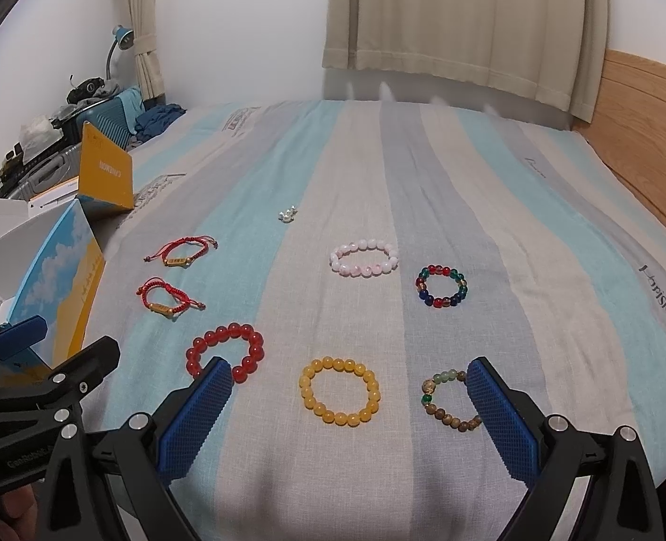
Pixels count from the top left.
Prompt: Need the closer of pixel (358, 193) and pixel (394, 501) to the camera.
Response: When pixel (358, 193) and pixel (394, 501) are compared by distance to the camera, the closer is pixel (394, 501).

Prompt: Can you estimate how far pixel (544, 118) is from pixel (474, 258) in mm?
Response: The straight-line distance between pixel (474, 258) and pixel (544, 118) is 1277 millimeters.

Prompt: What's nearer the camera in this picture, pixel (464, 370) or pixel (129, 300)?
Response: Comparing pixel (464, 370) with pixel (129, 300), the nearer to the camera is pixel (464, 370).

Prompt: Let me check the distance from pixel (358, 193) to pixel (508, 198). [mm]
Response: From pixel (358, 193) to pixel (508, 198) it is 314 millimeters.

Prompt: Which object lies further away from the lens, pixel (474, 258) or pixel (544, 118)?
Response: Of pixel (474, 258) and pixel (544, 118), the one sitting further away is pixel (544, 118).

